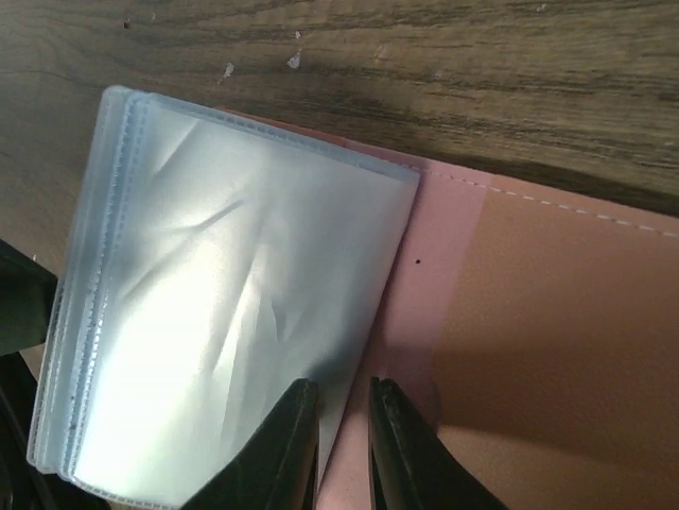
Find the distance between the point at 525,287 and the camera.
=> Roughly 8.1 centimetres
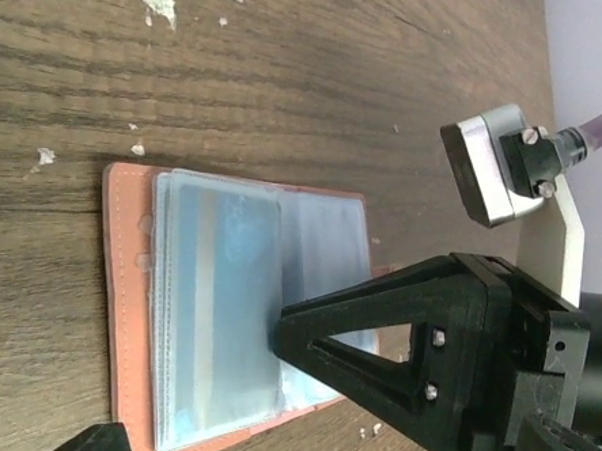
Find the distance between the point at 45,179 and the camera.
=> Roughly 16.2 centimetres
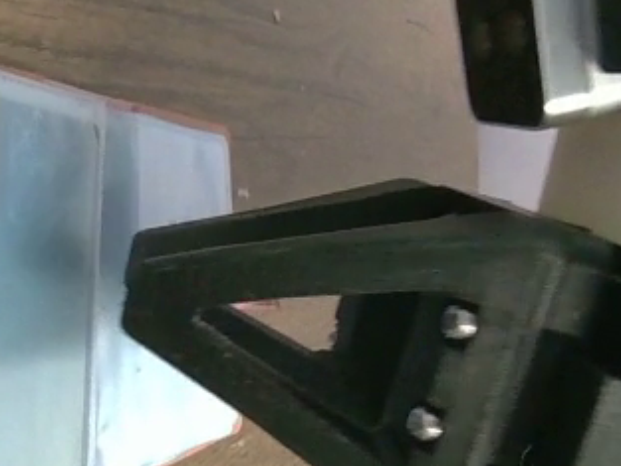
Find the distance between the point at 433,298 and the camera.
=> Roughly 15.0 centimetres
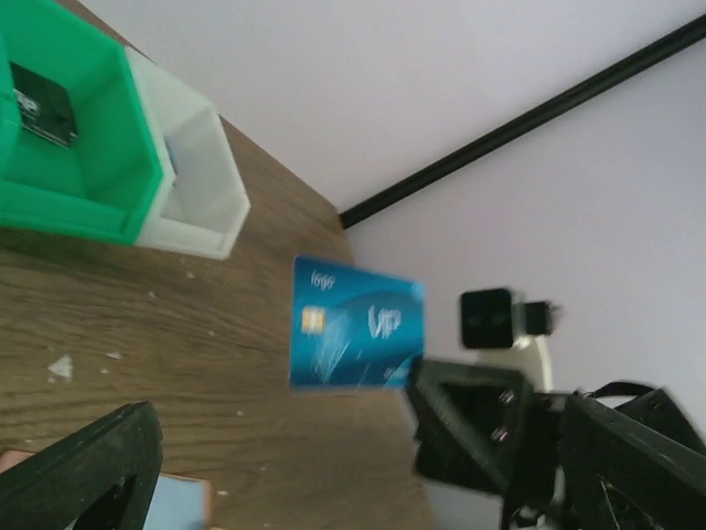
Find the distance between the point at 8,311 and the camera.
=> Roughly 28.2 centimetres
